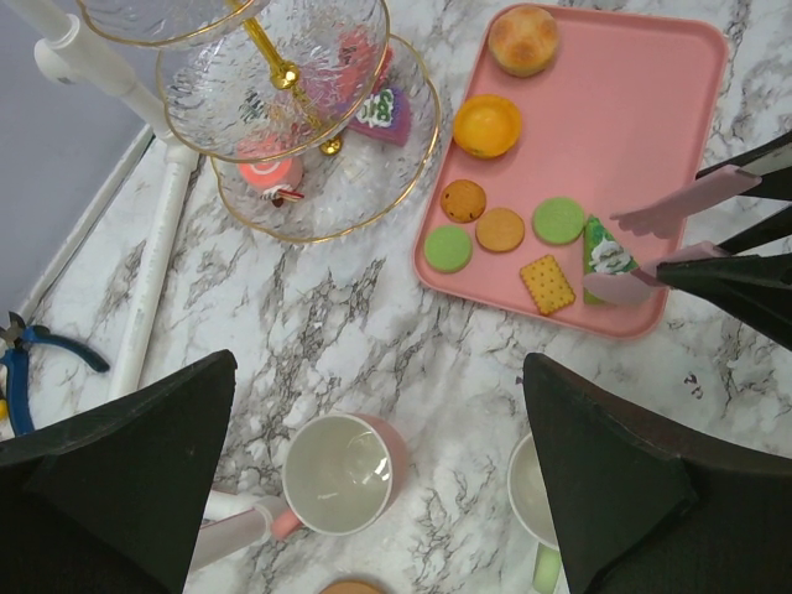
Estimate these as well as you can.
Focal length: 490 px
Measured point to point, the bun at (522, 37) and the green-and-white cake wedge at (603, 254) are 219 millimetres apart.
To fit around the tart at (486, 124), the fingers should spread 62 millimetres.
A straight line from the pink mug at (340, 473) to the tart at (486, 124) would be 340 millimetres long.
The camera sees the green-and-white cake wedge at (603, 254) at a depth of 395 millimetres.
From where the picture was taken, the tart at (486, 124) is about 449 millimetres away.
